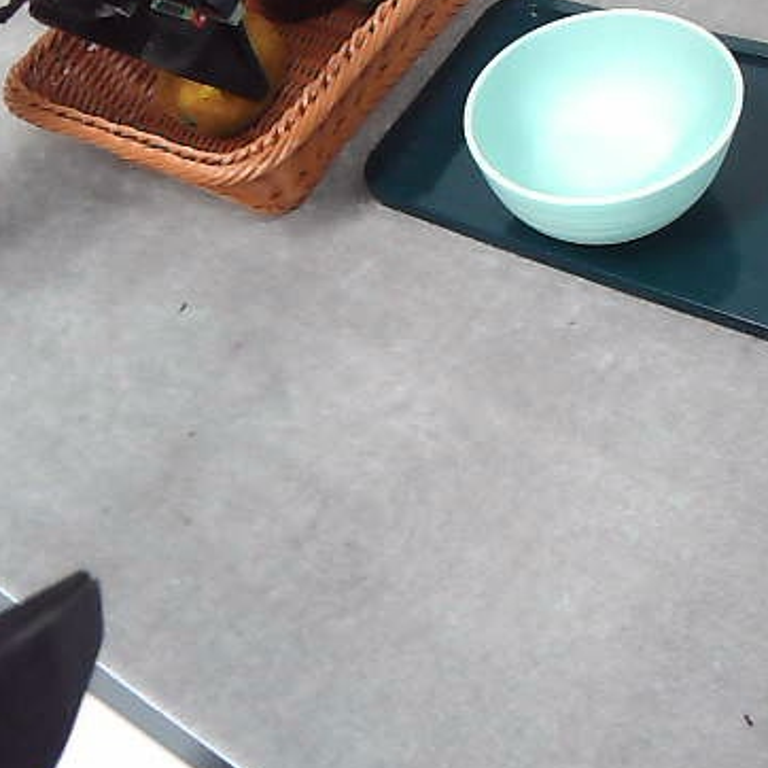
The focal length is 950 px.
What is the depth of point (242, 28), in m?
0.466
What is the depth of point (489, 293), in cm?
44.8
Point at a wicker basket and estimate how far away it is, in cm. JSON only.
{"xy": [88, 92], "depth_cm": 53.8}
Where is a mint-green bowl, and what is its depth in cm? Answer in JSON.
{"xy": [601, 117], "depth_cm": 46.8}
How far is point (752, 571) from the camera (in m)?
0.352
